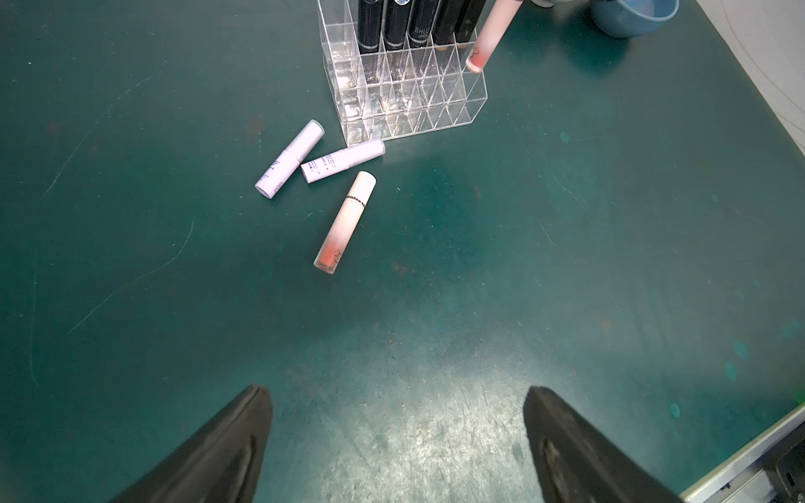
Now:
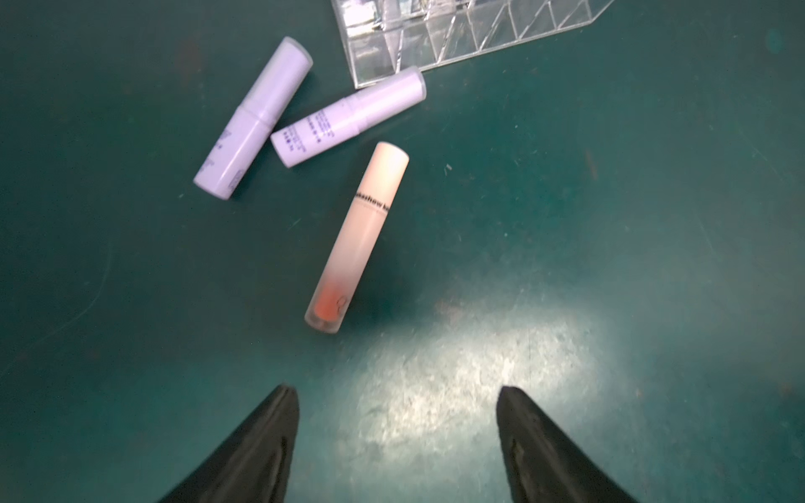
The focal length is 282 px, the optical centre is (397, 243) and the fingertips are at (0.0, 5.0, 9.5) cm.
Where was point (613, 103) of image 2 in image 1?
[486, 161]
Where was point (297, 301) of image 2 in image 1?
[308, 260]
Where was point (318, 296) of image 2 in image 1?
[322, 251]
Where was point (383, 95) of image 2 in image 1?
[363, 149]
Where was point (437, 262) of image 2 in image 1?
[393, 239]
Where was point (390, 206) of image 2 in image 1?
[366, 204]
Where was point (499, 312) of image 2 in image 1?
[430, 270]
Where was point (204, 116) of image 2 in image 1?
[260, 156]
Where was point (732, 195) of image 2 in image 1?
[556, 211]
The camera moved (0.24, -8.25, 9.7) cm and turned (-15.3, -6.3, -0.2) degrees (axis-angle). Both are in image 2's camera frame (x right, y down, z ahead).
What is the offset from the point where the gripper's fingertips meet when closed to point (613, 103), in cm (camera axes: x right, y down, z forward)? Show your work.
Same point in image 1: (486, 161)
Lens distortion: small
Corrected for the turn = (486, 161) rotated by (15.3, 6.3, 0.2) degrees = (536, 64)
Disparity in x = 536 − 613 = -77 px
Pixels from centre = 536 − 397 = 139 px
Depth = (focal length × move right − pixels from centre × move ahead) ÷ disparity = (282 × 0.24 − 139 × 9.7) ÷ (-77) = (67.68 − 1348.3) ÷ (-77) = -1280.62 ÷ (-77) = 16.6 cm
Right of the camera ≈ 12.7 cm
Down from the camera ≈ -7.7 cm
From the fingertips = (right, down, depth) − fingertips = (12.7, -7.7, 16.6) − (0.0, 5.0, 9.5) = (12.7, -12.7, 7.1) cm
If I closed now, would that point be between the fingertips? no
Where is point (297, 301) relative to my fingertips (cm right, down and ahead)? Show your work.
Same point in image 1: (308, 260)
Lens distortion: small
Corrected for the turn = (308, 260) rotated by (15.3, 6.3, 0.2) degrees = (340, 184)
Disparity in y = 184 − 301 = -117 px
Pixels from centre = 184 − 243 = -59 px
Depth = (focal length × move down − pixels from centre × move ahead) ÷ disparity = (282 × (-8.25) − (-59) × 9.7) ÷ (-117) = (-2326.5 − (-572.3)) ÷ (-117) = -1754.2 ÷ (-117) = 15.0 cm
Right of the camera ≈ -5.3 cm
Down from the camera ≈ 2.9 cm
From the fingertips = (right, down, depth) − fingertips = (-5.3, 2.9, 15.0) − (0.0, 5.0, 9.5) = (-5.3, -2.1, 5.5) cm
If I closed now, would that point be between the fingertips? no
